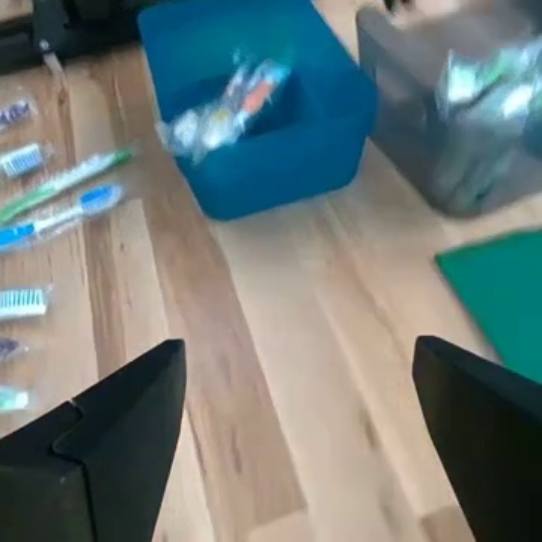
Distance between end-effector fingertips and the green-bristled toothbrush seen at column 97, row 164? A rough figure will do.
31 cm
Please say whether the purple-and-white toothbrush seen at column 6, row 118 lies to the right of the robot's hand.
no
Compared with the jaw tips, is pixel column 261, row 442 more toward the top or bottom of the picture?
bottom
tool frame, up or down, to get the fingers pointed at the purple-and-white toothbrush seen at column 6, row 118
up
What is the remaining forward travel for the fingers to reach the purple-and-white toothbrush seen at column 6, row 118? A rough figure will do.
34 cm
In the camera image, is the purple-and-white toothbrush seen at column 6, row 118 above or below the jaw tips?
above
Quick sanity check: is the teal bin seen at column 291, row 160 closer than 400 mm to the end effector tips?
yes
